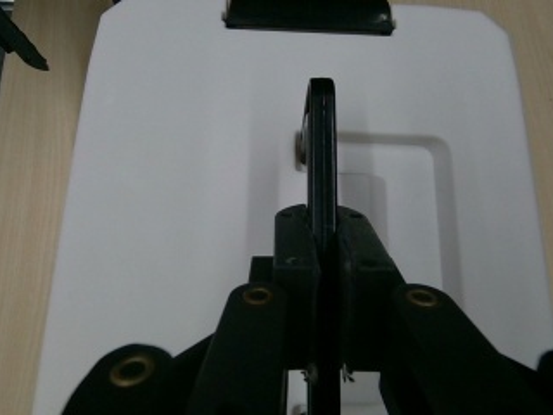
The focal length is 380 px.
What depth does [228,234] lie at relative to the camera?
0.388 ft

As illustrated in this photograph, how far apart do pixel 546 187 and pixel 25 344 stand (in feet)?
1.389

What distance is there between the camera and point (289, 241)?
0.280 ft

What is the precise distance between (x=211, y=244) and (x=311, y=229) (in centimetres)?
3.8

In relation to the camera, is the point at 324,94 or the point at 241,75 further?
the point at 241,75

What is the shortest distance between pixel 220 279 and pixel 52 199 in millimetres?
239

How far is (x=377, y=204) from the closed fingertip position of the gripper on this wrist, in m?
0.033

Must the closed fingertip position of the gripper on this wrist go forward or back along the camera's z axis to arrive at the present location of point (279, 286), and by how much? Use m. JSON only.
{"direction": "back", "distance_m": 0.038}

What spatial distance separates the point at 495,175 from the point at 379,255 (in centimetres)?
8.1

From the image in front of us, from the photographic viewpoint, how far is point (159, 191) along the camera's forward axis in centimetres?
12.1

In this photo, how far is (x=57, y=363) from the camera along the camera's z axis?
100 millimetres

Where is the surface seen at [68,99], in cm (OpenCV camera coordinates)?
(-17.3, -9.0, 31.2)

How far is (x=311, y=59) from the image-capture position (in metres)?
0.141

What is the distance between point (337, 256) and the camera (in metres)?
0.086

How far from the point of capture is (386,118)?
0.137m

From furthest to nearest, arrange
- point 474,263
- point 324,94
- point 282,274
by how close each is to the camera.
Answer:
1. point 474,263
2. point 324,94
3. point 282,274

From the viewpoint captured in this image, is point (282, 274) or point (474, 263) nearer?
point (282, 274)

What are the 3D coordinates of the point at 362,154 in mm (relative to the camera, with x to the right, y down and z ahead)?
(31, -19, 136)

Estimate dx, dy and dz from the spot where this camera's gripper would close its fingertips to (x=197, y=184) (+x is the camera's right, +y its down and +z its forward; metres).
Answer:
(-0.035, -0.014, 0.011)

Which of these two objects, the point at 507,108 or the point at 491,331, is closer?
the point at 491,331

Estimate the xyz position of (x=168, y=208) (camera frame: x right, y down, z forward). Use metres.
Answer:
(-0.034, 0.000, 0.120)

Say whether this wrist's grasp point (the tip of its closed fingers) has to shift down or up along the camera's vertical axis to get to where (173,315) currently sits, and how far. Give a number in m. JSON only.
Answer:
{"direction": "down", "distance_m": 0.024}

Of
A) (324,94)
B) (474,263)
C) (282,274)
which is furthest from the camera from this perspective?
(474,263)

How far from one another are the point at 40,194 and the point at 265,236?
251mm

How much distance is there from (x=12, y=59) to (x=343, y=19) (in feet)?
1.041

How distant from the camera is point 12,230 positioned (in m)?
0.285

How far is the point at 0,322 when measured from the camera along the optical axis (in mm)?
269
